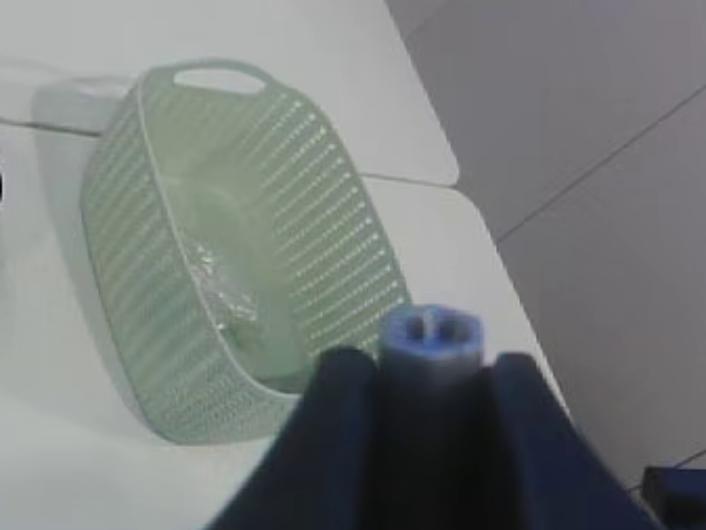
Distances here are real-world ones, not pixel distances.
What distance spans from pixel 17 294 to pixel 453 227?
16.43 inches

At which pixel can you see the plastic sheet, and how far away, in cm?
[229,275], 61.9 cm

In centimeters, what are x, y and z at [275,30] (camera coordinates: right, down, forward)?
(-6.6, -19.9, 86.5)

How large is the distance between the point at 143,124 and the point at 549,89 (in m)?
1.073

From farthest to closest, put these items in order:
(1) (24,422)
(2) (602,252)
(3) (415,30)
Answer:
(3) (415,30) → (2) (602,252) → (1) (24,422)

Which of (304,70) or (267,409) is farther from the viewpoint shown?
(304,70)

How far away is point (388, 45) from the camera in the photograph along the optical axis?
0.990 metres

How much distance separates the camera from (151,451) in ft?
1.837

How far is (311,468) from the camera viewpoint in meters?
0.094

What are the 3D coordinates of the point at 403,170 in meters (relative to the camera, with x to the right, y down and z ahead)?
(0.043, -0.081, 0.882)

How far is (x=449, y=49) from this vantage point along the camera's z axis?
165.9 centimetres

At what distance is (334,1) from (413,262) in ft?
0.981

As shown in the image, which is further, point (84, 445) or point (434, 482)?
point (84, 445)

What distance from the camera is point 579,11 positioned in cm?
148.3

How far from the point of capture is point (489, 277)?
0.873m

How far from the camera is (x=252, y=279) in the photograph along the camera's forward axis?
0.677 meters

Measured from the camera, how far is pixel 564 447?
0.096m

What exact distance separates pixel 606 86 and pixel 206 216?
933 mm
